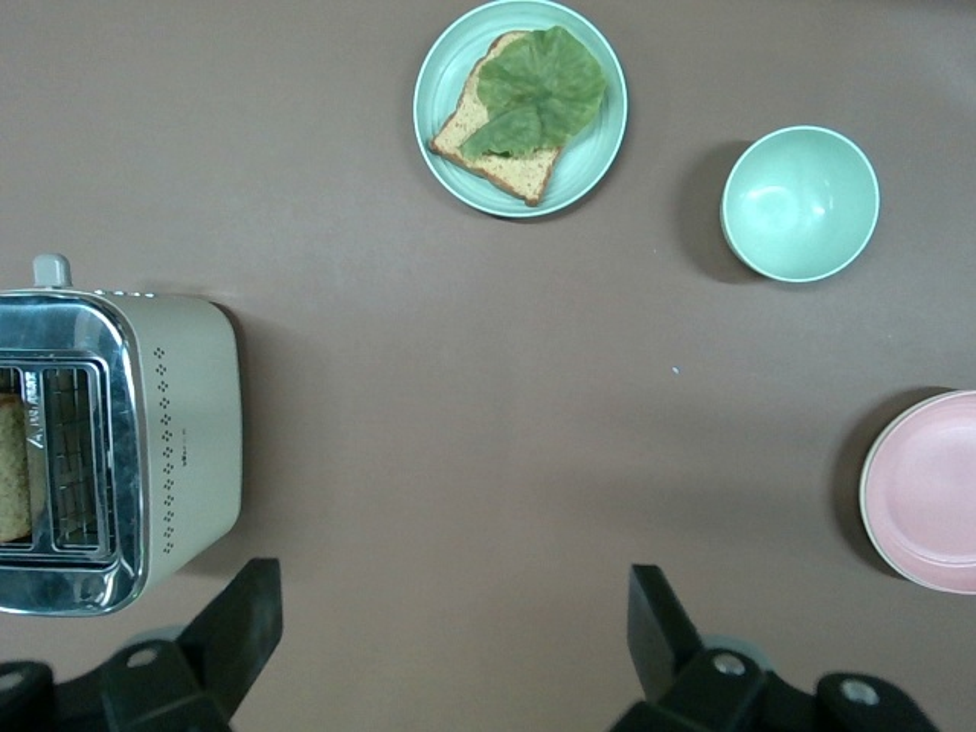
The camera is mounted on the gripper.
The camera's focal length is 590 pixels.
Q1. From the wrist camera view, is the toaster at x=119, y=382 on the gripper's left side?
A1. yes

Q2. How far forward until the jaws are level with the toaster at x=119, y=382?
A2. Roughly 27.2 centimetres ahead of the tips.

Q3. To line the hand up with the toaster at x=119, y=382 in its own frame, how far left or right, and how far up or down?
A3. The gripper should go 26.6 centimetres to the left and 3.1 centimetres up.

